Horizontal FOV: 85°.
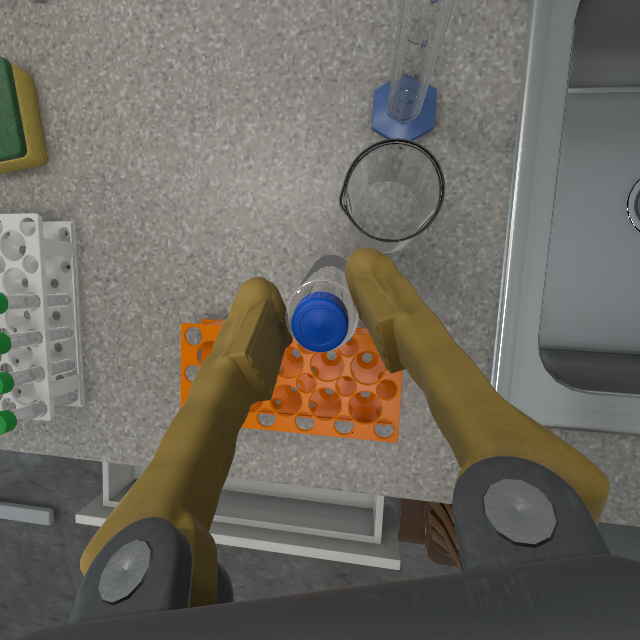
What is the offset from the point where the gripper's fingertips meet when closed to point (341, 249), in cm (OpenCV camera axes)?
(2.2, -6.1, 21.2)

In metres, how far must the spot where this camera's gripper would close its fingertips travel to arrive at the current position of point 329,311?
0.019

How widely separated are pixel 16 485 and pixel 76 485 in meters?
0.290

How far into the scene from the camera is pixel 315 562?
1373 mm

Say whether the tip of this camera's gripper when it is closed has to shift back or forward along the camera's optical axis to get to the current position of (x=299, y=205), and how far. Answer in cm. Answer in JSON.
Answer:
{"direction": "forward", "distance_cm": 21.3}

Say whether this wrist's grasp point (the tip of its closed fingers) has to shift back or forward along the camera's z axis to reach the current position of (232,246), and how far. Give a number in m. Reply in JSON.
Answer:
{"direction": "forward", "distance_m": 0.226}

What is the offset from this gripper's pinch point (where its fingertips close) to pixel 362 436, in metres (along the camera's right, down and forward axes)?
(0.039, 0.114, 0.180)

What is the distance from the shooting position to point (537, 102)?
1.016 ft

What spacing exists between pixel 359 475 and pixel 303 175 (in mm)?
312

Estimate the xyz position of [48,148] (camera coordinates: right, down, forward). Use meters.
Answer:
(-0.292, -0.185, 0.376)

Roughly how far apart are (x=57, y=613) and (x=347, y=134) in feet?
7.414

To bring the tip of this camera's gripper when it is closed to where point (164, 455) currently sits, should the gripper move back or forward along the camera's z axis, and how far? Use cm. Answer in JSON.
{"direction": "back", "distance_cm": 5.4}

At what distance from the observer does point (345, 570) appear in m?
1.360

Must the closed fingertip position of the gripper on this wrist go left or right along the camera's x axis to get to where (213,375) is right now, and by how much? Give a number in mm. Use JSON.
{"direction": "left", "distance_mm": 29}

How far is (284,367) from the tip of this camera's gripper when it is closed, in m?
0.236

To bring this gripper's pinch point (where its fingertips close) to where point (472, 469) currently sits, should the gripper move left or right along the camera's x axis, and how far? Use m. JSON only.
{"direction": "right", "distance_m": 0.026}

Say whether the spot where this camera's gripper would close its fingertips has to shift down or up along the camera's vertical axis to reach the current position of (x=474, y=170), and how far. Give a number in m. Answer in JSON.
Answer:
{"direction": "up", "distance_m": 0.130}

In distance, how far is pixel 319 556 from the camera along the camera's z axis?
585mm

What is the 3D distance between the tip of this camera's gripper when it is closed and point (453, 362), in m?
0.068

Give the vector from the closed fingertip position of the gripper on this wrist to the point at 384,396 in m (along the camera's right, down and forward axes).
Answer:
(0.066, 0.086, 0.216)
